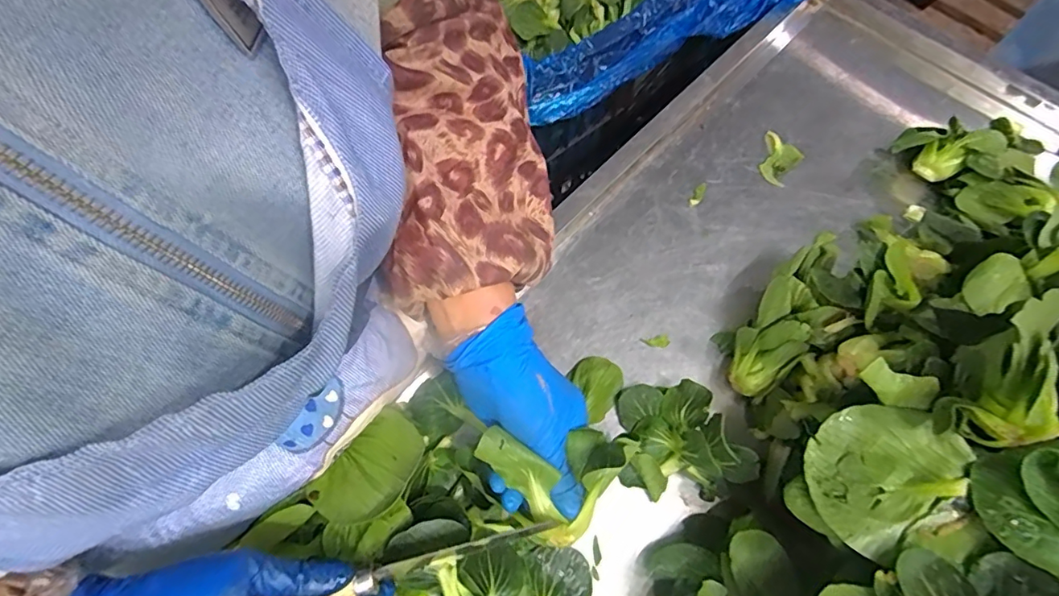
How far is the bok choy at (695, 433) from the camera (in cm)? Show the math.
Edges: (619, 474), (758, 474)
True size ≈ 9.6 cm
Size in the image = 758 − 619 = 139 px
Focal length ≈ 540 px
Distance = focal length × true size / size in the image = 540 × 9.6 / 139 = 37.3 cm
